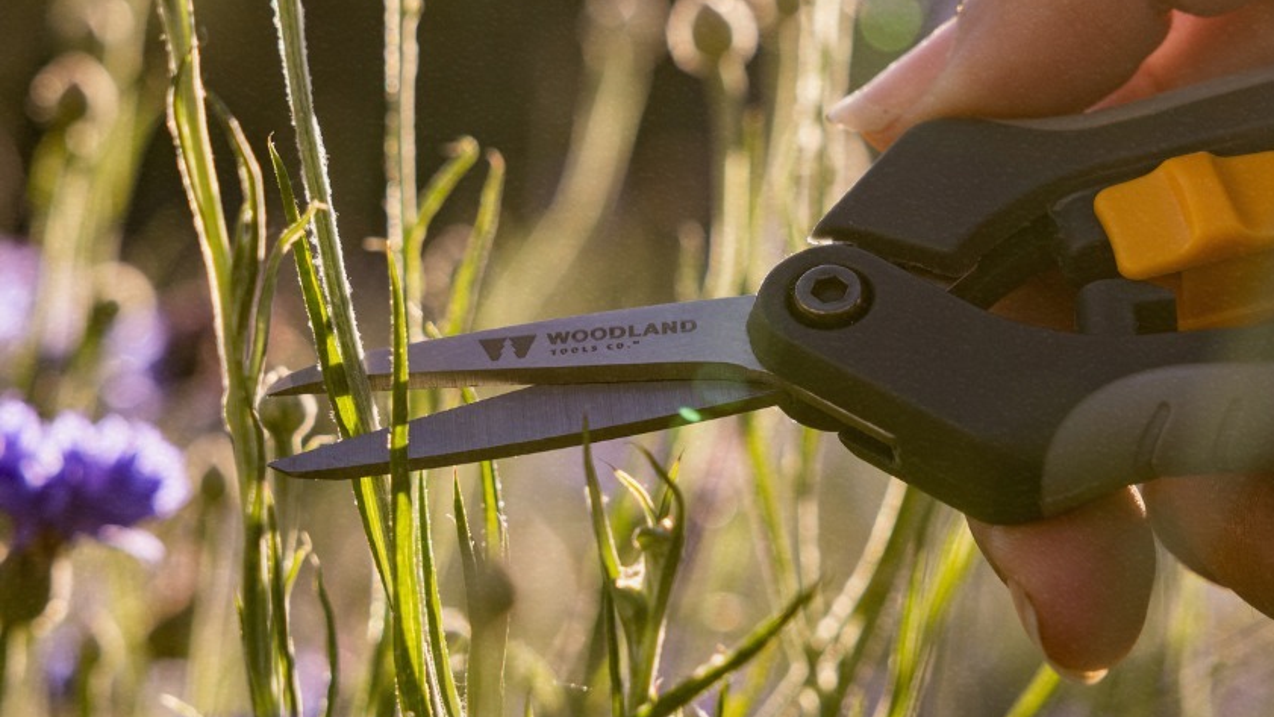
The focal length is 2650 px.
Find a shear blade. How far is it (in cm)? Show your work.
Location: (532, 423)
Edges: (277, 463), (773, 390)
Span in pixels = sqrt((773 - 277)^2 + (463 - 390)^2) = 501 px
True span: about 4.8 cm
Distance from the camera = focal length * true span / span in pixels = 2650 * 4.8 / 501 = 25.4 cm
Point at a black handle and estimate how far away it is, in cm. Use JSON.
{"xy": [1058, 158], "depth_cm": 28.0}
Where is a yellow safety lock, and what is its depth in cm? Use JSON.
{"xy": [1223, 235], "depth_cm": 26.4}
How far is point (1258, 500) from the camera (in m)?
0.263
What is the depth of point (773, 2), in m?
0.336
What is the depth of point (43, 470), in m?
0.282
